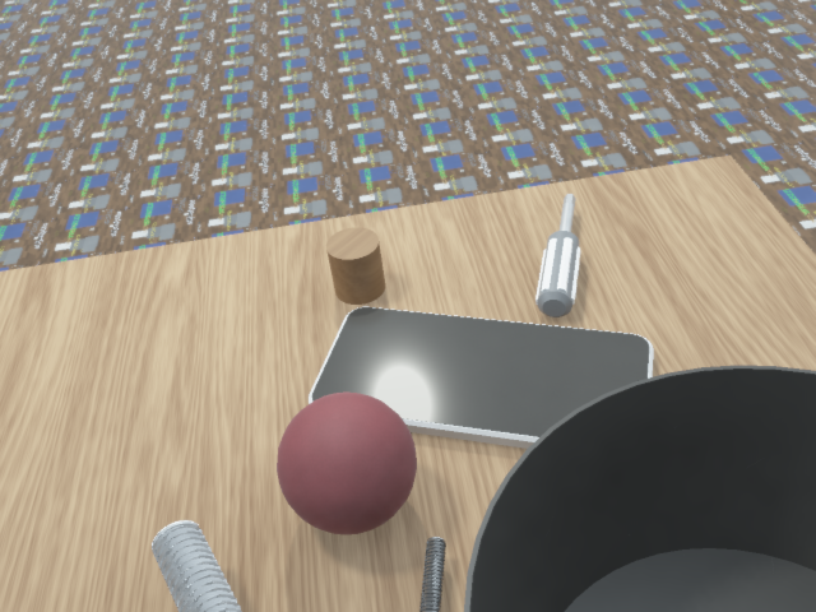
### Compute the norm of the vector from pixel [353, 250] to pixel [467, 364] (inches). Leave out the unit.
3.6

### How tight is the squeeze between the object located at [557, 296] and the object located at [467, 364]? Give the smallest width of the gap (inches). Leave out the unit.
0.4

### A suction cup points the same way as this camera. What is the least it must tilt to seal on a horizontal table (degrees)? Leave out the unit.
49

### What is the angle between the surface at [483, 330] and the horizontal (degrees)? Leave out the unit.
0

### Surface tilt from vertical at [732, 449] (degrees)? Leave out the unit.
7

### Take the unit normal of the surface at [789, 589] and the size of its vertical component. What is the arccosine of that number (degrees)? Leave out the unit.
0

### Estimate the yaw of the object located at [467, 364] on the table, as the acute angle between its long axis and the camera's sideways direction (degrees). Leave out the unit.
15

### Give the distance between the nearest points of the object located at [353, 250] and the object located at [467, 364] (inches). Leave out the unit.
0.4

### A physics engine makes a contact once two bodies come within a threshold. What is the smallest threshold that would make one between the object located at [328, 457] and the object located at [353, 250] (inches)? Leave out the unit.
4.1

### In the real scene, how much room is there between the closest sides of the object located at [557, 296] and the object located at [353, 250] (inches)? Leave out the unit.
3.3

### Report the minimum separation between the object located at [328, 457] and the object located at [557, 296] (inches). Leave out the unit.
4.5

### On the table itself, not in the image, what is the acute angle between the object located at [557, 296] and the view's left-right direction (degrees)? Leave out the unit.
77

